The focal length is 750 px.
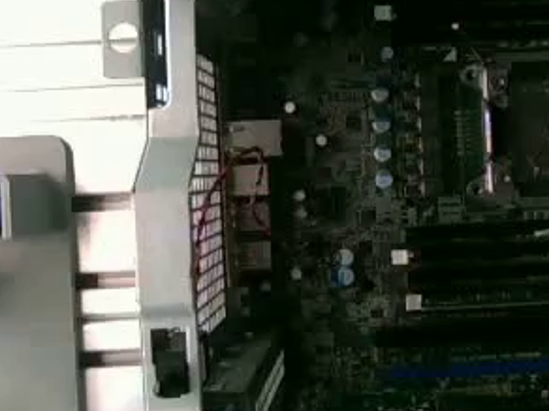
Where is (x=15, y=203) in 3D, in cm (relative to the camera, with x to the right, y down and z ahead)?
(-11.7, -0.2, 36.4)

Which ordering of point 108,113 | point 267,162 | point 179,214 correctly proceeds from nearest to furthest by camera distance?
point 179,214 < point 267,162 < point 108,113

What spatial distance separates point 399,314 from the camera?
36.0 cm

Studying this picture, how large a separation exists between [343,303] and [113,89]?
160mm

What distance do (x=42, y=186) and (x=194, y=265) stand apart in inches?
7.61

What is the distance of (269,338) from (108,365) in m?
0.105

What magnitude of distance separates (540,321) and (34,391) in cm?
25.3

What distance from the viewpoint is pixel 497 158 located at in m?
0.348

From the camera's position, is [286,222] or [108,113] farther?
[108,113]

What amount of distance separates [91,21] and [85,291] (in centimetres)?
13.8

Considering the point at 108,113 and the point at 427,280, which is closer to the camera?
the point at 427,280

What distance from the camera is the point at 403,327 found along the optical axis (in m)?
0.357

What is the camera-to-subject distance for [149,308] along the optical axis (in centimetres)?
22.1

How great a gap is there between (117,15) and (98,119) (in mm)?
169

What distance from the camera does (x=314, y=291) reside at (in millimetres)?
365

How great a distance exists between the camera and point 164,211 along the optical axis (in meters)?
0.219

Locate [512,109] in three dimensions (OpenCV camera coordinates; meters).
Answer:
(0.114, -0.046, 0.346)

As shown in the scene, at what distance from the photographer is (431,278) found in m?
0.349

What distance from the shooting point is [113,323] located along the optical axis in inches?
15.75

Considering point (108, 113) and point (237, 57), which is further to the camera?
point (108, 113)

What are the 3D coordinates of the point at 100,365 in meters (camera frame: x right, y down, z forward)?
(-0.086, 0.080, 0.402)

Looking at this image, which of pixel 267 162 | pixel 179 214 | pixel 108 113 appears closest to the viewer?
pixel 179 214

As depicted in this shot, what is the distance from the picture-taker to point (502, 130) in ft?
1.138
